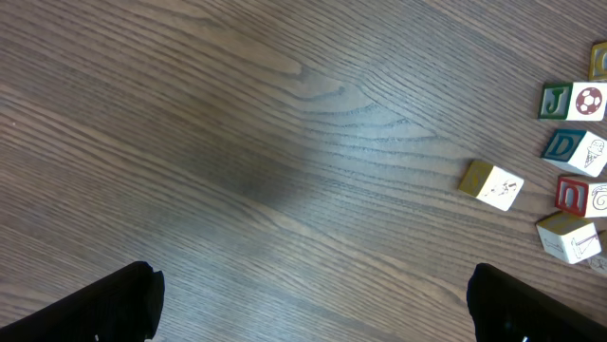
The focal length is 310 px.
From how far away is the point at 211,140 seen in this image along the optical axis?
0.26m

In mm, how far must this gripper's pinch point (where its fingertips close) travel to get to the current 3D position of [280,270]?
201

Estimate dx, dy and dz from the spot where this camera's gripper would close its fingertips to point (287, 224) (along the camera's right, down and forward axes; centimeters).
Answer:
(-1.4, 1.4, 18.4)

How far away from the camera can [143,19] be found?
241mm

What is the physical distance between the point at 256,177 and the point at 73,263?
18.3cm

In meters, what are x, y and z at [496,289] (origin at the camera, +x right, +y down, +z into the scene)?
(0.049, 0.030, 0.078)

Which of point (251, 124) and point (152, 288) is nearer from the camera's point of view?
point (152, 288)

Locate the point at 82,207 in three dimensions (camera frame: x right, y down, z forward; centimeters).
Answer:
(-19.4, 3.1, 26.5)

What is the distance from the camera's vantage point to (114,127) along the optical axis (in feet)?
0.83

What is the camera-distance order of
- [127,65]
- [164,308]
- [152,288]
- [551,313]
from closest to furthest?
[551,313] → [152,288] → [127,65] → [164,308]

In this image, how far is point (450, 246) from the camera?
0.29m

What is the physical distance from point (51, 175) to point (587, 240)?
464mm

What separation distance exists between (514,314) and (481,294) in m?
0.01

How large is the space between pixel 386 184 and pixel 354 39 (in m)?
0.13

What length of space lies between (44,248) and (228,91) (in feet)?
0.71

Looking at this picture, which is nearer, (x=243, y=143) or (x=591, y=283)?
(x=243, y=143)

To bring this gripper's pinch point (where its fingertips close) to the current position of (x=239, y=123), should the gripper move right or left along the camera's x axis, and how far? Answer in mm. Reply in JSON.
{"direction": "left", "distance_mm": 54}

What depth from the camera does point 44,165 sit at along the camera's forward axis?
0.843 ft

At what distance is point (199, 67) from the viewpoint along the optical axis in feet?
0.82

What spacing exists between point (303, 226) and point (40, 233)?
0.23 metres

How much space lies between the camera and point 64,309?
67 millimetres

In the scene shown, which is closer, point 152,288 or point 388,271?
point 152,288

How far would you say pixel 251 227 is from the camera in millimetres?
277

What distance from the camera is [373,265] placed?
0.956 feet

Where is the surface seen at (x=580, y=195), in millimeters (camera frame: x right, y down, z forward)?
(240, 20, 264)

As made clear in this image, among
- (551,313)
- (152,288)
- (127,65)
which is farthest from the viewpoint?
(127,65)

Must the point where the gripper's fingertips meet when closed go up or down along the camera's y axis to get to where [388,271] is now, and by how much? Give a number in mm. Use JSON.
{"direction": "down", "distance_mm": 61}
